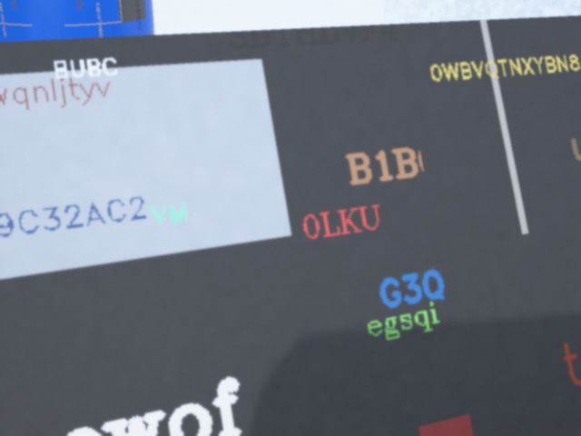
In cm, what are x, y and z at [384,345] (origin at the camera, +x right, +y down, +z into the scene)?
(1.3, 1.8, 9.8)

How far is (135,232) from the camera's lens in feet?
0.292

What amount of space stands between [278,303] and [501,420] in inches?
1.52

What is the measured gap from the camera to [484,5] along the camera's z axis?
426.2cm

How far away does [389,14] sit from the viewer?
5162 mm

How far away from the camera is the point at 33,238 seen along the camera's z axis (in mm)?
85

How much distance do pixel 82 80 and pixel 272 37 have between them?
0.090ft

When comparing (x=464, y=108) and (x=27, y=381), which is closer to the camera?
(x=27, y=381)

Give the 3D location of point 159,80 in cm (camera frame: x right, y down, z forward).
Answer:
(-1.8, -1.9, 9.2)

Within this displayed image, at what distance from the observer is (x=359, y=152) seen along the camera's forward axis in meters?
0.100

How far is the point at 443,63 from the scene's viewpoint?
0.351 ft

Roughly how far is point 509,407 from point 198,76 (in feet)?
0.218

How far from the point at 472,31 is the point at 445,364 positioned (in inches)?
2.06

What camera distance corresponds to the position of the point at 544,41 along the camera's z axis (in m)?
0.113

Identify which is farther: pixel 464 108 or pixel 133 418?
pixel 464 108

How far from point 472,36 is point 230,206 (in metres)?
0.049

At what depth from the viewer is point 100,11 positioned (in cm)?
29.7

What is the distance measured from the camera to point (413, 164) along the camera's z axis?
10.3cm

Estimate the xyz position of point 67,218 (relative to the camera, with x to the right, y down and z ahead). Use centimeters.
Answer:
(-2.8, 0.0, 8.6)

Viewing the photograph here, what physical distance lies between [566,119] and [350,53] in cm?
3.9
